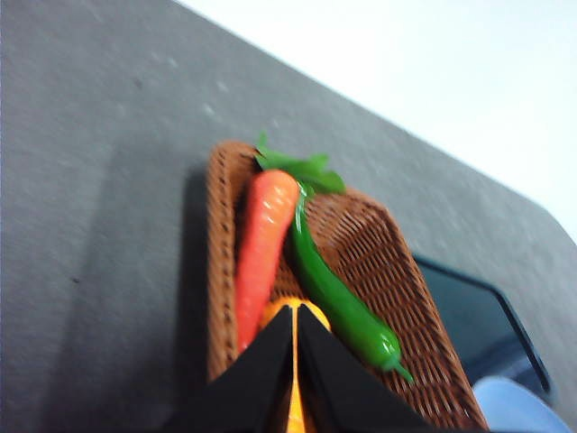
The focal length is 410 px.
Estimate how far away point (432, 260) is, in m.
0.529
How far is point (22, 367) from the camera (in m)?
0.203
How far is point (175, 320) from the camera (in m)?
0.269
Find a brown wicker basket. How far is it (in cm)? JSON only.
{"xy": [361, 244], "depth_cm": 40.2}
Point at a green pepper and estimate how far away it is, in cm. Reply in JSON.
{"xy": [357, 327], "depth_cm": 30.6}
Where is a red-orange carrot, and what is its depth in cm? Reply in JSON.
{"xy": [273, 193], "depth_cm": 30.9}
